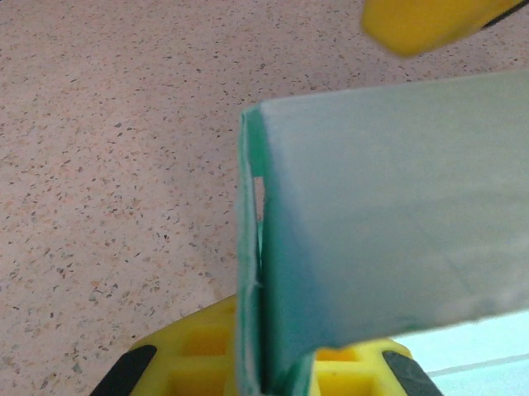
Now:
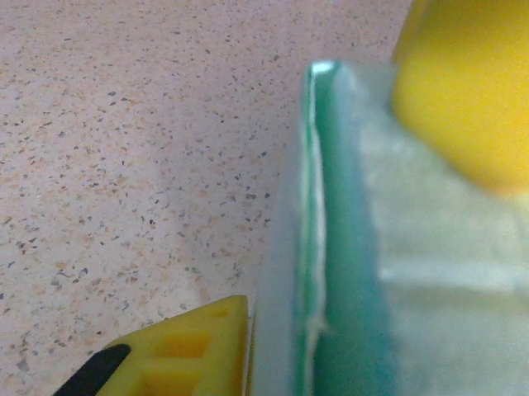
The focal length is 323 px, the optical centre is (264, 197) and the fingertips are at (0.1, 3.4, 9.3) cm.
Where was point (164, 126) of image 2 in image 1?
[167, 148]
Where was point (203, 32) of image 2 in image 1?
[193, 52]
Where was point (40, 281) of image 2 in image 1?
[80, 299]
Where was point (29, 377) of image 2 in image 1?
[83, 377]
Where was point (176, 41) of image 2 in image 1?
[169, 66]
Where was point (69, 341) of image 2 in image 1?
[110, 346]
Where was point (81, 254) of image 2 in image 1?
[110, 272]
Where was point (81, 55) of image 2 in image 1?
[87, 93]
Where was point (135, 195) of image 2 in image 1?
[149, 214]
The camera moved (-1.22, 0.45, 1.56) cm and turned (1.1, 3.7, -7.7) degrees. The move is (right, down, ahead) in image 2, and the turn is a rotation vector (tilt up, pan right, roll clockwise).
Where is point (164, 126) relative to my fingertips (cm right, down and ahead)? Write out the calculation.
Match in image 1: (167, 148)
Lens distortion: small
Without the rotation = (167, 148) rotated by (-1.1, -3.7, 7.7) degrees = (151, 139)
Shift in x = 151 - 164 = -13 px
Pixels from centre = 151 - 264 = -113 px
Depth = (focal length × move right - pixels from centre × move ahead) / shift = (323 × (-1.22) - (-113) × 1.56) / (-13) = (-394.06 - (-176.28)) / (-13) = -217.78 / (-13) = 16.8 cm
Right of the camera = (x - centre x) × depth / focal length = (164 - 264) × 16.8 / 323 = -5.2 cm
Down from the camera = (y - centre y) × depth / focal length = (126 - 197) × 16.8 / 323 = -3.7 cm
Offset = (right, down, depth) - fingertips = (-5.2, -3.7, 16.8) - (0.1, 3.4, 9.3) = (-5.3, -7.1, 7.5) cm
Between the fingers? no
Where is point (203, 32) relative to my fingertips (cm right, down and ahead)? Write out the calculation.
Match in image 1: (193, 52)
Lens distortion: small
Without the rotation = (193, 52) rotated by (-1.1, -3.7, 7.7) degrees = (192, 48)
Shift in y = 48 - 32 = 16 px
Pixels from centre = 48 - 197 = -149 px
Depth = (focal length × move down - pixels from centre × move ahead) / shift = (323 × 0.45 - (-149) × 1.56) / 16 = (145.35 - (-232.44)) / 16 = 377.79 / 16 = 23.6 cm
Right of the camera ≈ -4.5 cm
Down from the camera ≈ -12.2 cm
Offset = (right, down, depth) - fingertips = (-4.5, -12.2, 23.6) - (0.1, 3.4, 9.3) = (-4.6, -15.6, 14.3) cm
Between the fingers? no
